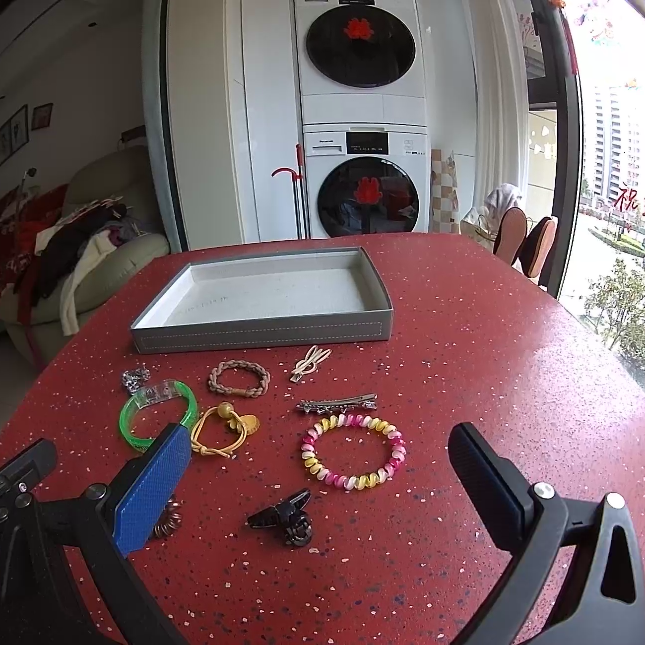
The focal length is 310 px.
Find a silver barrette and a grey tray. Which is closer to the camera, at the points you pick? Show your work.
Silver barrette: pixel (337, 405), depth ≈ 23.9 cm
Grey tray: pixel (262, 334), depth ≈ 30.9 cm
Depths: 23.9 < 30.9
Answer: silver barrette
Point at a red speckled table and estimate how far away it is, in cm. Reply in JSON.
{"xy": [499, 347], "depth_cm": 29.3}
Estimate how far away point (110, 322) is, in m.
0.409
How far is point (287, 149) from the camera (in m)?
1.253
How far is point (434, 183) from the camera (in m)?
1.331
